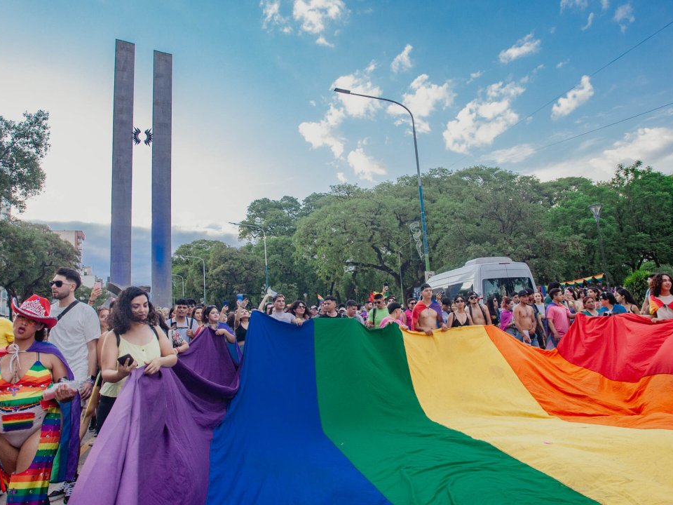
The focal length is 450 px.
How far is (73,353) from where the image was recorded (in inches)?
192

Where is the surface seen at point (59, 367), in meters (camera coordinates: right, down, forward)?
(-2.20, 0.91, 3.78)

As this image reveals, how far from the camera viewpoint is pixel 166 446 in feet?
13.4

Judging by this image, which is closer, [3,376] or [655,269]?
[3,376]

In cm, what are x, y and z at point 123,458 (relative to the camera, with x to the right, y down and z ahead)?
(-159, 155, 353)

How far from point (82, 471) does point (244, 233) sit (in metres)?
62.6

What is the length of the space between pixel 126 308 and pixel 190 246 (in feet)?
229

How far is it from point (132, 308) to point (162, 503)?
1639 mm

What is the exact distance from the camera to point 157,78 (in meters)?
16.8

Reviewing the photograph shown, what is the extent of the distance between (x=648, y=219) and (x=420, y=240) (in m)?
17.2

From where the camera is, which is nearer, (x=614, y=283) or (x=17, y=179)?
(x=17, y=179)

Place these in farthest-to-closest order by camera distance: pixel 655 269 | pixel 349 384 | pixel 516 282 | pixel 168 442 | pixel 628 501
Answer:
pixel 655 269
pixel 516 282
pixel 349 384
pixel 168 442
pixel 628 501

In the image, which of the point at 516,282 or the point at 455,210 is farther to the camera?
the point at 455,210

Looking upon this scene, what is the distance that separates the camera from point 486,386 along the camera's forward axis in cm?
612

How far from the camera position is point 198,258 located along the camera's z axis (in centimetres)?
6358

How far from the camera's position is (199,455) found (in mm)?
4578

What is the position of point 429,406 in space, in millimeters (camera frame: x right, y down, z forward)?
(1260, 2070, 5972)

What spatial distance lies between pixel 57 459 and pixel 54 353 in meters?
0.81

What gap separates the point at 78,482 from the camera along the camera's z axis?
3261 millimetres

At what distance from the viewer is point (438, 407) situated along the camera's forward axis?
5.96m

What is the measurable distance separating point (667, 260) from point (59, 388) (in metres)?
39.7

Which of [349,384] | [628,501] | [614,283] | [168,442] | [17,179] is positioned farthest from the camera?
[614,283]

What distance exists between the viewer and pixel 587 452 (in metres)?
3.91
